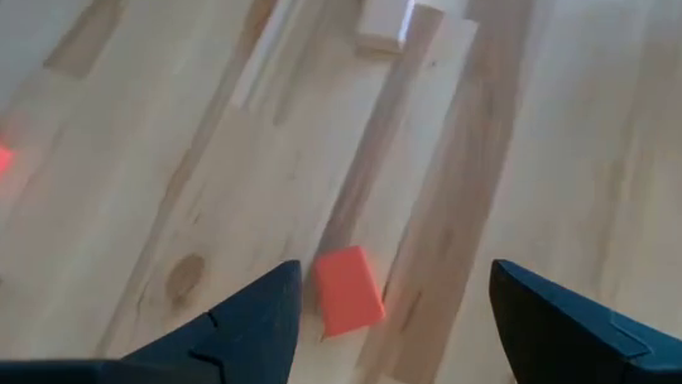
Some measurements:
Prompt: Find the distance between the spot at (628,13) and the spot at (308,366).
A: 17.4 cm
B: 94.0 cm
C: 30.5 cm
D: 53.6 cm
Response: C: 30.5 cm

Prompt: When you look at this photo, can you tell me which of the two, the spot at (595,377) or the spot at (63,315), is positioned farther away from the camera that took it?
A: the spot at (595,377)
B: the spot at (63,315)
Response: B: the spot at (63,315)

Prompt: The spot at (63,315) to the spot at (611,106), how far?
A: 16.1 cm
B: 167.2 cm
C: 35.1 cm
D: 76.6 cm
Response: C: 35.1 cm

